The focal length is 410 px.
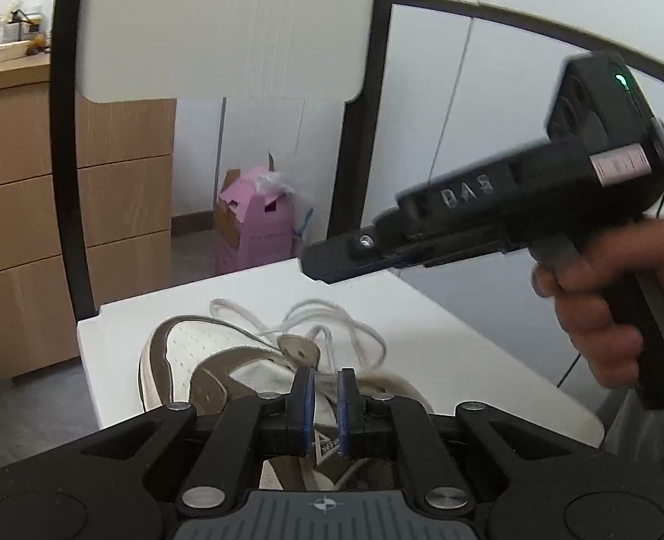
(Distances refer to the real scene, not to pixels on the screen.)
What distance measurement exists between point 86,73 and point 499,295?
24.23 inches

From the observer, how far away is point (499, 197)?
0.518 ft

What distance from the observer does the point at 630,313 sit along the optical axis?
0.160 metres

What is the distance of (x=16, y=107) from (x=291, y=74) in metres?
0.406

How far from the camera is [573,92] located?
170mm

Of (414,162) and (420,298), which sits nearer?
(420,298)

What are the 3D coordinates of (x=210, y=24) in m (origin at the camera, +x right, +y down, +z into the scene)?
(-0.103, -0.210, 0.299)

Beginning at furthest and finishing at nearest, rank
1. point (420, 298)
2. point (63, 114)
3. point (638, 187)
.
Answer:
1. point (420, 298)
2. point (63, 114)
3. point (638, 187)

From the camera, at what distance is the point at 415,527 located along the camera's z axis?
0.172 ft

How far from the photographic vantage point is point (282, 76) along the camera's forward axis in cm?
36.8

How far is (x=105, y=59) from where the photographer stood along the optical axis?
258 millimetres

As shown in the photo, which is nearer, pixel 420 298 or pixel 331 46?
pixel 331 46

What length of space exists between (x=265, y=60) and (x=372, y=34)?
0.136 metres

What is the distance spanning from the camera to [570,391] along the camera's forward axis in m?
0.539

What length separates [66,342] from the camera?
2.204ft

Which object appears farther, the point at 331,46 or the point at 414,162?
the point at 414,162

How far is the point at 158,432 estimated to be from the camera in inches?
3.13

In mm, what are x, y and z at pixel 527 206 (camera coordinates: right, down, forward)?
(84, -27, 162)

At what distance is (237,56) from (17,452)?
728mm

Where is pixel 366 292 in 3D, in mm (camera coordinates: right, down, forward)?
(37, 24, 444)

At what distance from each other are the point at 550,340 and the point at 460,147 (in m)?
0.330

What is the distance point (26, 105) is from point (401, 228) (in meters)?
0.562

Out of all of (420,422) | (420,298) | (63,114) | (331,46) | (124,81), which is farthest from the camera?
(420,298)
